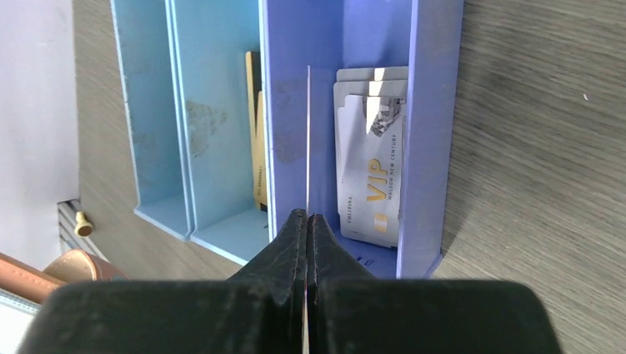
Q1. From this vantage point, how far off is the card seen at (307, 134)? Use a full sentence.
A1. The card seen at (307, 134) has a depth from the camera of 20.7 cm.

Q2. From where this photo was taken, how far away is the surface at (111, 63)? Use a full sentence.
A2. The z-distance from the camera to the surface at (111, 63) is 41.1 cm.

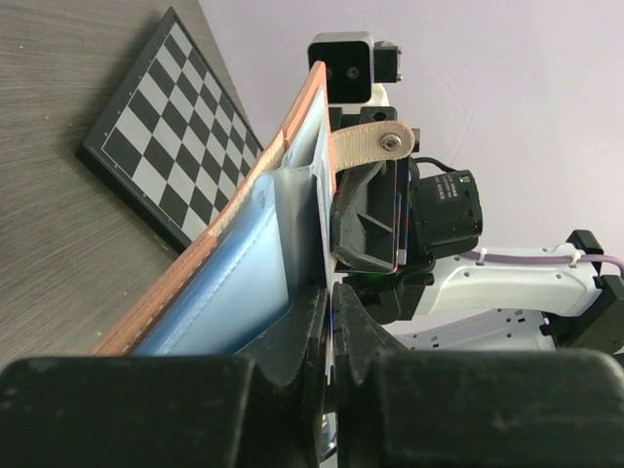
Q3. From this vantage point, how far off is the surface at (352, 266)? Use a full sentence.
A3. The surface at (352, 266) has a depth from the camera of 22.0 cm.

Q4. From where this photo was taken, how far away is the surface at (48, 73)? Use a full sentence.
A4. The z-distance from the camera to the surface at (48, 73) is 35.9 cm.

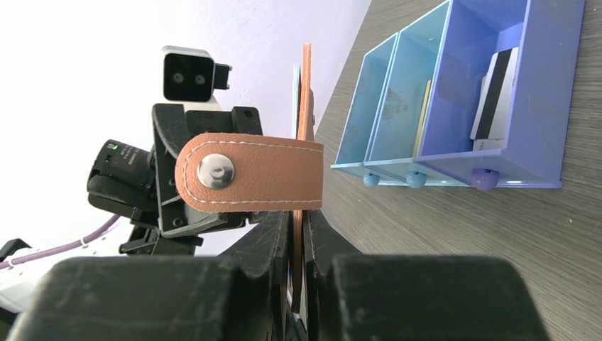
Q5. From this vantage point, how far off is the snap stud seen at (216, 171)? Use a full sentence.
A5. The snap stud seen at (216, 171) has a depth from the camera of 8.1 cm.

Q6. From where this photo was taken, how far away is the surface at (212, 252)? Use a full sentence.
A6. The z-distance from the camera to the surface at (212, 252) is 78.5 cm.

